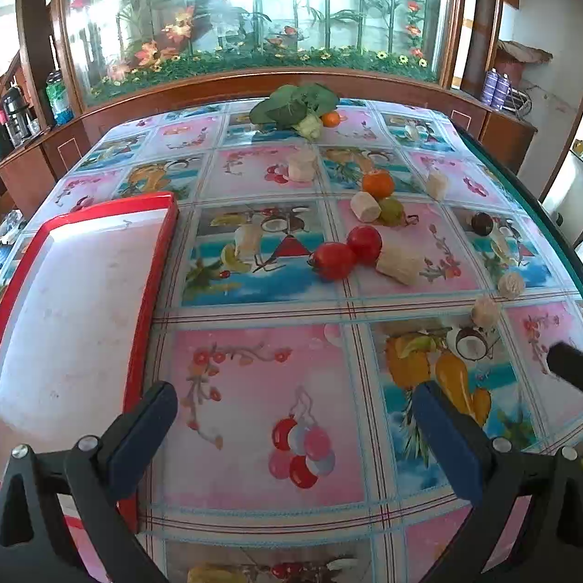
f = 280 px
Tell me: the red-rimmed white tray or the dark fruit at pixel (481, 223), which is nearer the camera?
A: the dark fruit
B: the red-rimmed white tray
B
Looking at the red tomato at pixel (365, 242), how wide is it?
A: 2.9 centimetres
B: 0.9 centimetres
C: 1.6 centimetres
A
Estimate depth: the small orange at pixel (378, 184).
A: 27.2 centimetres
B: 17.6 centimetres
A
